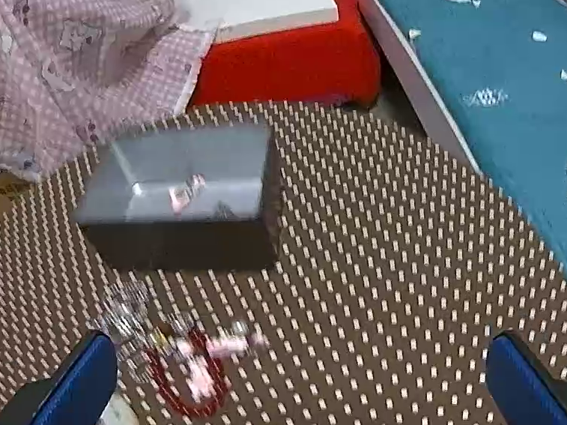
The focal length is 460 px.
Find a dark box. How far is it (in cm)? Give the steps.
Position in the image: (170, 199)
Edge pixels: (177, 130), (177, 270)
Apparent span = 270 - 130 = 140 px
True span ≈ 11.2 cm
Depth = focal length · true span / apparent span = 460 · 11.2 / 140 = 36.8 cm
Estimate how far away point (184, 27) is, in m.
1.270
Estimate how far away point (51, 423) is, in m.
0.072
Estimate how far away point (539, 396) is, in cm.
7.9
